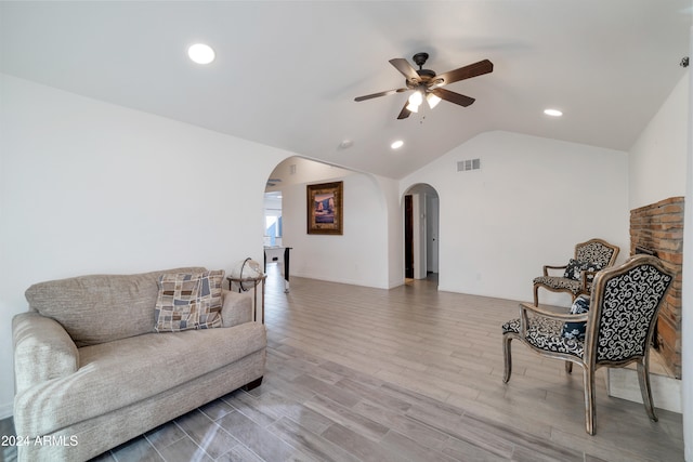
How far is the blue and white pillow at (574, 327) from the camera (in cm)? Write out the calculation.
Edges: (580, 294), (573, 339)
Actual span: about 31.0 cm
Apparent span = sqrt((580 - 573)^2 + (339 - 294)^2) = 46 px
Focal length: about 300 px
Distance from the camera = focal length * actual span / apparent span = 300 * 31.0 / 46 = 202.2 cm
